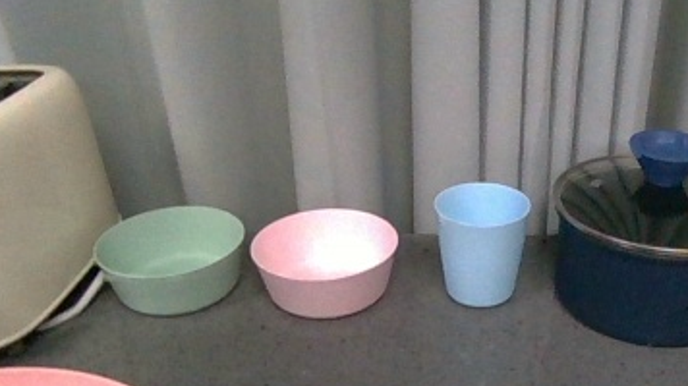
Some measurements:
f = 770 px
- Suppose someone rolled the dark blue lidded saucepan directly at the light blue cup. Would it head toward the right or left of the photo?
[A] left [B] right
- [A] left
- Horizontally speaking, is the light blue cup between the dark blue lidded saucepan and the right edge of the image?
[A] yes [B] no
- [B] no
